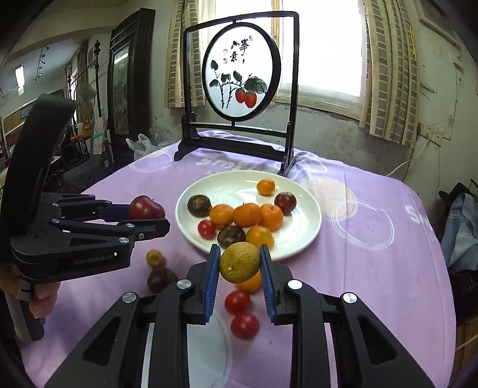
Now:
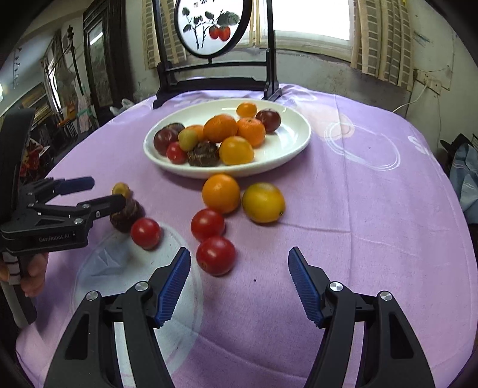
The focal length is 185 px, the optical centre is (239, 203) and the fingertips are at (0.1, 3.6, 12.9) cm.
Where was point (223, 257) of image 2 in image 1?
[250, 327]
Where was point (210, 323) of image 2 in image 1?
[238, 370]
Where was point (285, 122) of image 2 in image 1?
[300, 205]
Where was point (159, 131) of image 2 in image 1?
[188, 201]
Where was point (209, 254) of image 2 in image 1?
[241, 326]
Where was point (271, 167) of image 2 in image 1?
[287, 256]
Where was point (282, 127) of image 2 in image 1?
[296, 209]
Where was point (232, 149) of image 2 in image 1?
[257, 238]
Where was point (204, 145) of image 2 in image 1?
[233, 229]
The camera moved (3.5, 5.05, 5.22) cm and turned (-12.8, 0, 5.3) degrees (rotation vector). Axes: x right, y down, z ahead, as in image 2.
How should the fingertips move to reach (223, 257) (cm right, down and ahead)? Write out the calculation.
In image 1: (250, 327)
Lens distortion: too large to triangulate
Depth ≈ 12.9 cm
Right of the camera ≈ -1.2 cm
Down from the camera ≈ 3.9 cm
Offset = (right, down, depth) - fingertips = (-1.2, 3.9, 12.9) - (0.1, 3.6, 12.9) = (-1.3, 0.3, 0.0) cm
Would closing now pinch that exact spot? yes
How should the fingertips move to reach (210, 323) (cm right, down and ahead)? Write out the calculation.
In image 1: (238, 370)
Lens distortion: too large to triangulate
Depth ≈ 11.6 cm
Right of the camera ≈ -2.2 cm
Down from the camera ≈ 9.1 cm
Offset = (right, down, depth) - fingertips = (-2.2, 9.1, 11.6) - (0.1, 3.6, 12.9) = (-2.3, 5.5, -1.3) cm
Would closing now pinch that exact spot? no
